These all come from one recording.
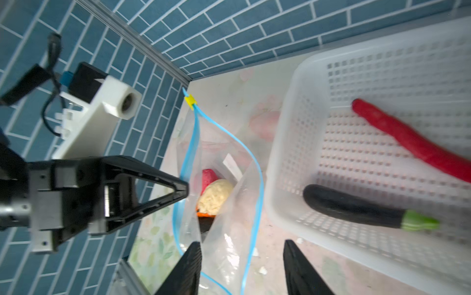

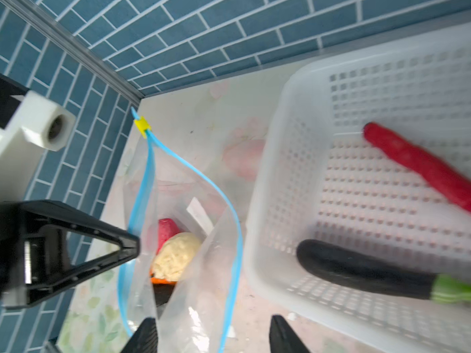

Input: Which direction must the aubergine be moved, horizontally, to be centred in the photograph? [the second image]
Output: left
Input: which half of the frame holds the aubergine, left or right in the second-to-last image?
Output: right
